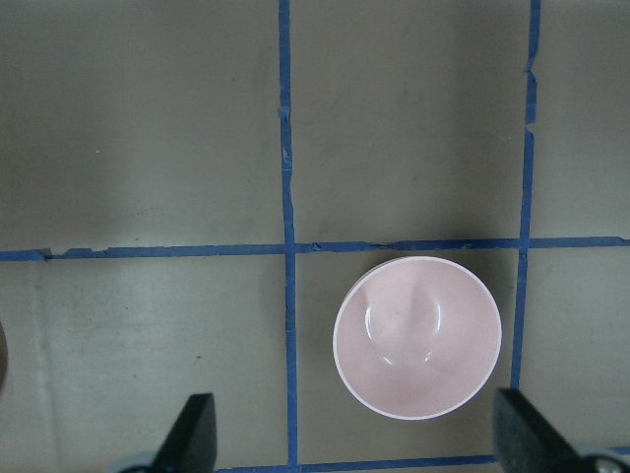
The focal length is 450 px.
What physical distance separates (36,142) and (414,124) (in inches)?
13.81

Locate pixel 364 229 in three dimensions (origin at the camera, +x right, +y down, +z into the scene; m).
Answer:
(0.043, -0.004, 0.447)

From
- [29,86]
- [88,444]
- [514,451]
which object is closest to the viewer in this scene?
[514,451]

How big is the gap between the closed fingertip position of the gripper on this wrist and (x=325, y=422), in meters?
0.346

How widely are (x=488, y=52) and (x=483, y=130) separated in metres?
0.072

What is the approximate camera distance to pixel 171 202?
1.414ft

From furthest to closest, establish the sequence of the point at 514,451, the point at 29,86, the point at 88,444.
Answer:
the point at 88,444
the point at 29,86
the point at 514,451

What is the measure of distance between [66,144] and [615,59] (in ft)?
1.722

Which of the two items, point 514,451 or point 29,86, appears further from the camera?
point 29,86

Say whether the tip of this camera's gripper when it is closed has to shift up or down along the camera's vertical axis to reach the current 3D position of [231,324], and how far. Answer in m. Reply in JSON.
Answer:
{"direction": "down", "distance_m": 0.031}

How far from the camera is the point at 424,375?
0.457 metres

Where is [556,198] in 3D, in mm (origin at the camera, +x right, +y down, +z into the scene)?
(235, -35, 453)

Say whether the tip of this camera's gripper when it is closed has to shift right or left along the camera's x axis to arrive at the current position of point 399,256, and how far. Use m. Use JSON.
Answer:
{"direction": "right", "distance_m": 0.067}

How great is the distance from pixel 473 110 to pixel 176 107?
279mm

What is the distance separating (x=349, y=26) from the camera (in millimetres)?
415

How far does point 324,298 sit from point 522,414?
0.333 m

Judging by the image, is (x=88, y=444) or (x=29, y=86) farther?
(x=88, y=444)

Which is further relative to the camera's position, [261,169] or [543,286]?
[543,286]

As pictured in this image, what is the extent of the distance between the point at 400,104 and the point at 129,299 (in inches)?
12.61

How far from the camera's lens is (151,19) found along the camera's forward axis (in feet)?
1.328

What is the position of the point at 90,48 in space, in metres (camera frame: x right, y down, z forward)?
(-0.207, -0.165, 0.406)

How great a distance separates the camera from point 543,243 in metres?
0.460

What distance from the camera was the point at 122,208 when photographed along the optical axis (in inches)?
16.90

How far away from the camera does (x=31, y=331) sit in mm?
442

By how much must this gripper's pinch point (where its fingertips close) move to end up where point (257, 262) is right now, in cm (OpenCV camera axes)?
(-7.3, -3.2, 28.5)

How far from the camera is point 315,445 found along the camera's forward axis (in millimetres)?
480

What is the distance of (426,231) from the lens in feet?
1.481
